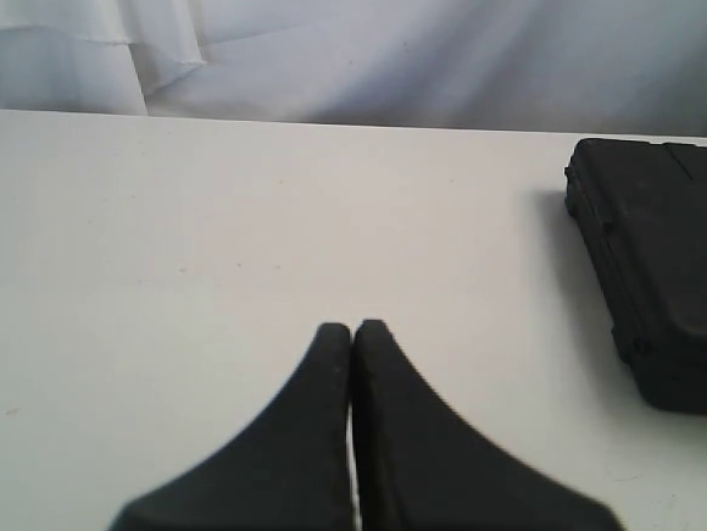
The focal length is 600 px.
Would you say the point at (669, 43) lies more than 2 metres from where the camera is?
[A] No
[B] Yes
A
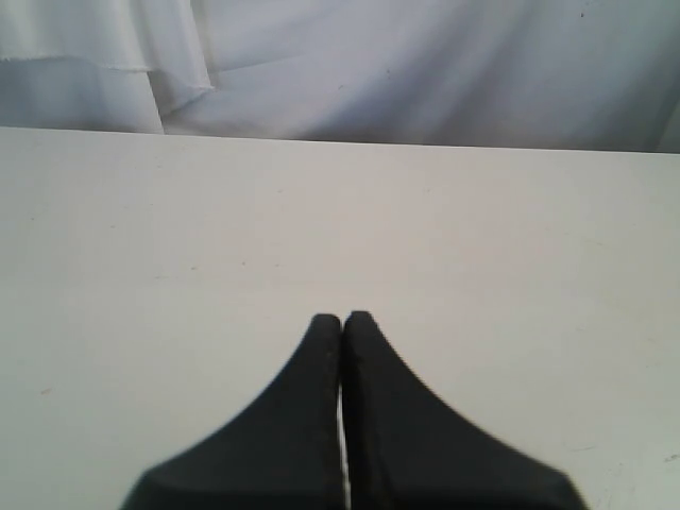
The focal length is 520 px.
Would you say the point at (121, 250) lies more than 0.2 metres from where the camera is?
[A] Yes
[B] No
A
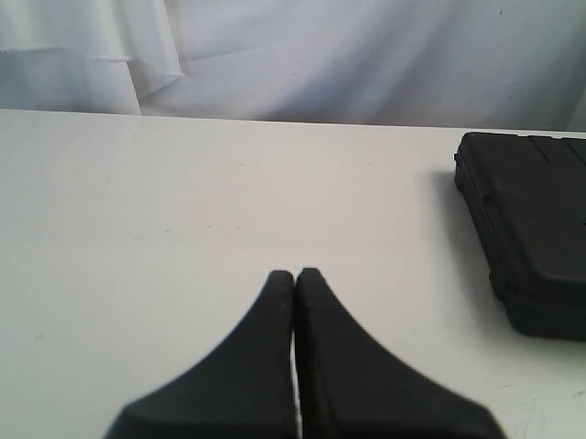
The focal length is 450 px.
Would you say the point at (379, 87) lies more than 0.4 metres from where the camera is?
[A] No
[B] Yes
B
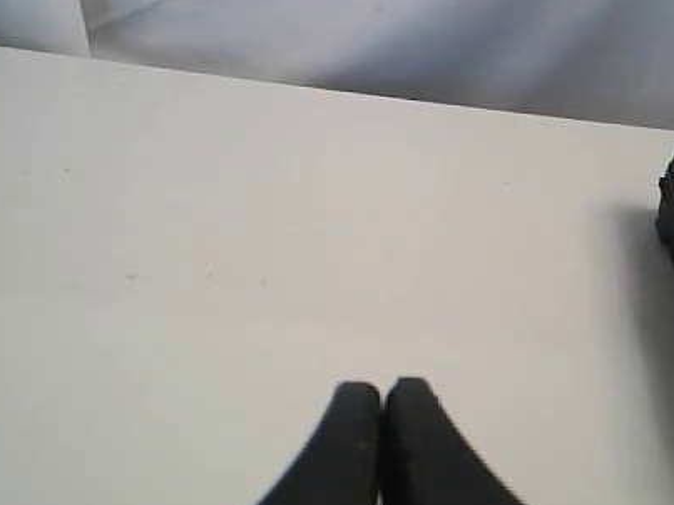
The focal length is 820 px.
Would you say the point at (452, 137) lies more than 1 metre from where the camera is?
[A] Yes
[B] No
B
